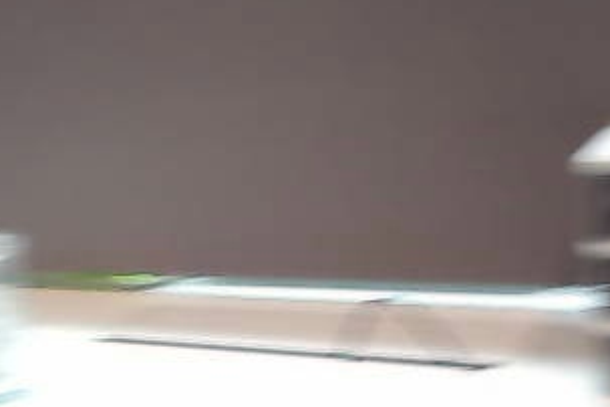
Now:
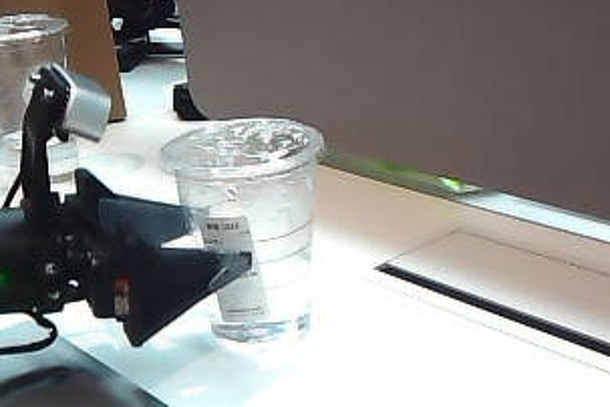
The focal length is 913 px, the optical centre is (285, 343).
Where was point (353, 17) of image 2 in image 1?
[31, 162]
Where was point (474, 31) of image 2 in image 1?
[129, 159]
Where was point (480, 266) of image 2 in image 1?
[170, 325]
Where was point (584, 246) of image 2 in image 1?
[243, 300]
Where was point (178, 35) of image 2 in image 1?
out of view
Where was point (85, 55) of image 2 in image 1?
out of view
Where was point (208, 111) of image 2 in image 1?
out of view
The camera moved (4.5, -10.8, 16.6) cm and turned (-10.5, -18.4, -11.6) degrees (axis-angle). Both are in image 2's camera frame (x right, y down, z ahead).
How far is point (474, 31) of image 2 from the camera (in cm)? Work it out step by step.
Same point in image 1: (129, 159)
Lens distortion: small
Without the rotation = (129, 159) rotated by (10.5, 18.4, 11.6) degrees = (484, -24)
Parallax in y = -24 − 31 = -55 px
Pixels from centre = -24 − 343 = -367 px
Depth = (focal length × move down − pixels from centre × move ahead) / parallax = (913 × (-10.8) − (-367) × 16.6) / (-55) = (-9860.4 − (-6092.2)) / (-55) = -3768.2 / (-55) = 68.5 cm
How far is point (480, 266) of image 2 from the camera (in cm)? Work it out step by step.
Same point in image 1: (170, 325)
Lens distortion: small
Without the rotation = (170, 325) rotated by (10.5, 18.4, 11.6) degrees = (490, 160)
Parallax in y = 160 − 266 = -106 px
Pixels from centre = 160 − 343 = -183 px
Depth = (focal length × move down − pixels from centre × move ahead) / parallax = (913 × (-10.8) − (-183) × 16.6) / (-106) = (-9860.4 − (-3037.8)) / (-106) = -6822.6 / (-106) = 64.4 cm
